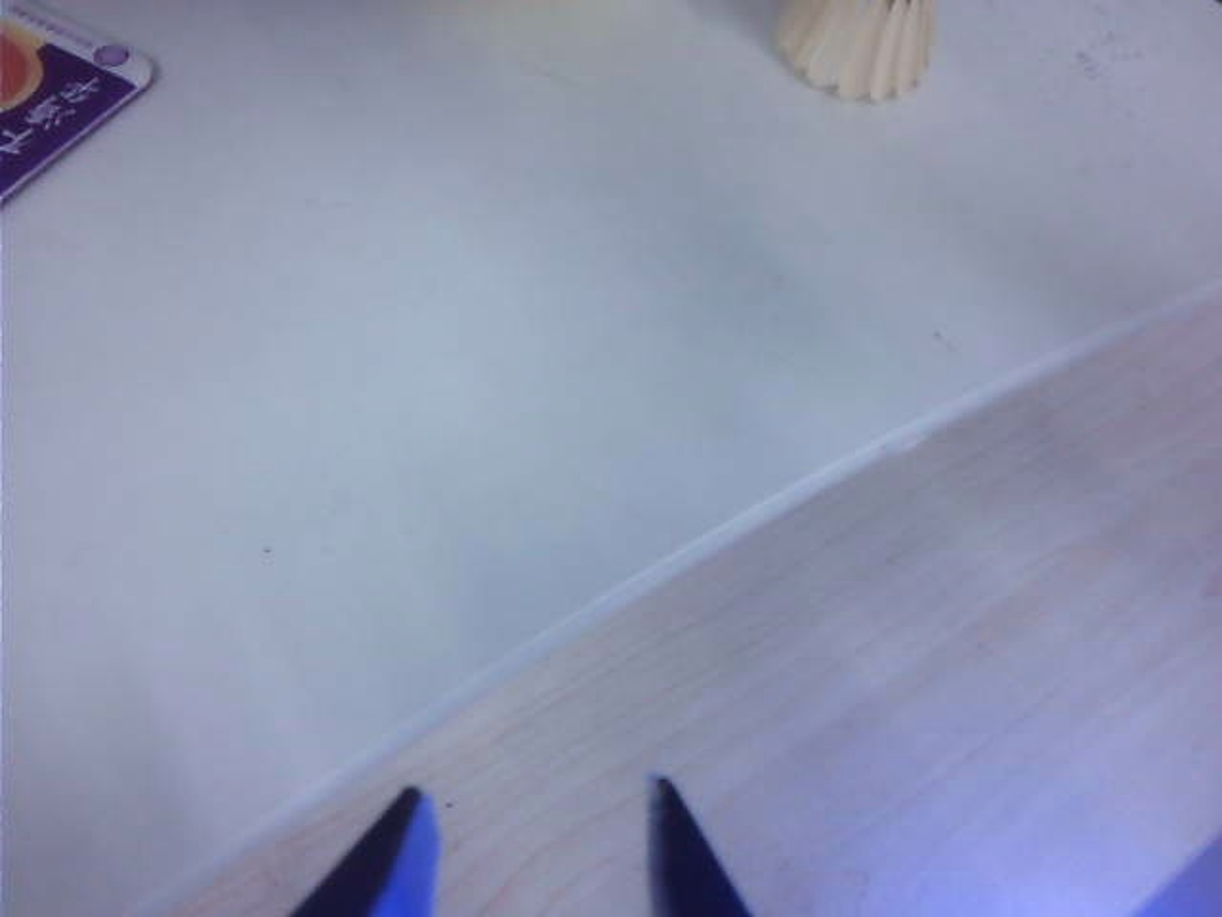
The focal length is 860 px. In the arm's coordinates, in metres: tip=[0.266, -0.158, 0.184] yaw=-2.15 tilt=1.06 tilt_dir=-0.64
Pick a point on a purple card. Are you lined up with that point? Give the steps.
Purple card: pixel (65, 77)
Spot straight below the gripper: (524, 904)
Error right in the image ≈ -0.167 m
Error up in the image ≈ 0.231 m
Image right, in the arm's axes = (cos(yaw), sin(yaw)) = (cos(-2.15), sin(-2.15)) = (-0.547, -0.837)
Image up, in the arm's axes = (-sin(yaw), cos(yaw)) = (0.837, -0.547)
Move = error right × image right + error up × image up = -0.167 × (-0.547, -0.837) + 0.231 × (0.837, -0.547) = (0.285, 0.013) m
Goal = tip + move = (0.266, -0.158) + (0.285, 0.013) = (0.551, -0.145) m
Length of the move = √(0.285² + 0.013²) = 0.285 m
Lined up (within 0.02 m)? 0.285 ≥ 0.02, so no
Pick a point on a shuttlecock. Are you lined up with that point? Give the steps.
Shuttlecock: pixel (863, 48)
Spot straight below the gripper: (524, 904)
Error right in the image ≈ 0.102 m
Error up in the image ≈ 0.283 m
Image right, in the arm's axes = (cos(yaw), sin(yaw)) = (cos(-2.15), sin(-2.15)) = (-0.547, -0.837)
Image up, in the arm's axes = (-sin(yaw), cos(yaw)) = (0.837, -0.547)
Move = error right × image right + error up × image up = 0.102 × (-0.547, -0.837) + 0.283 × (0.837, -0.547) = (0.181, -0.240) m
Goal = tip + move = (0.266, -0.158) + (0.181, -0.240) = (0.447, -0.398) m
Length of the move = √(0.181² + (-0.240)²) = 0.301 m
Lined up (within 0.02 m)? 0.301 ≥ 0.02, so no
